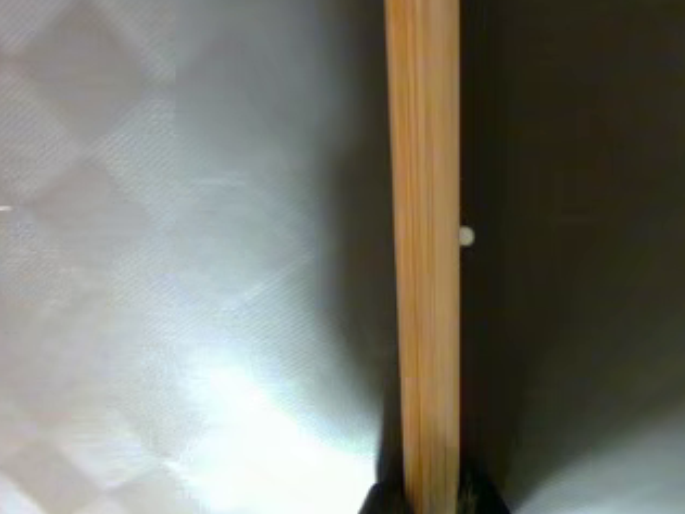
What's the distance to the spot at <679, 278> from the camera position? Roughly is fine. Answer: 7 centimetres
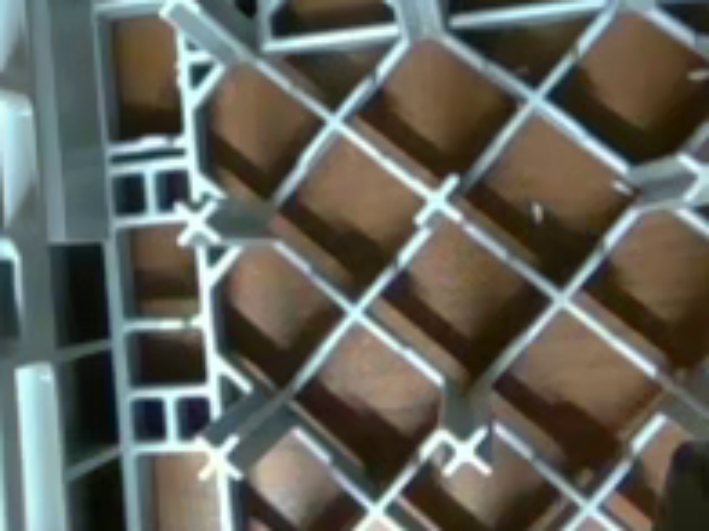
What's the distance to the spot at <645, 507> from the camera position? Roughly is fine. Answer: 35 centimetres
